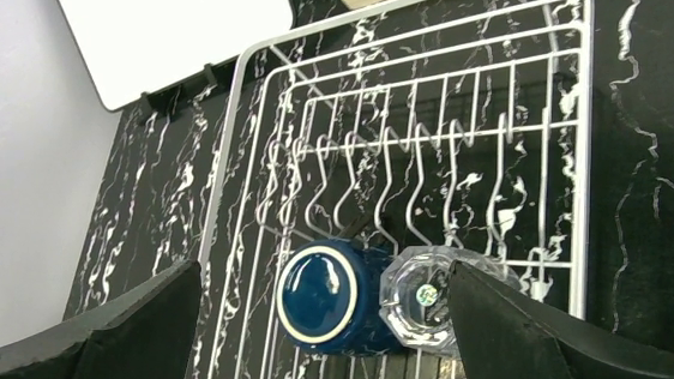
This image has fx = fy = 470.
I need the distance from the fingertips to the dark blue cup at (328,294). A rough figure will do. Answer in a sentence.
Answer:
Distance is 19 cm.
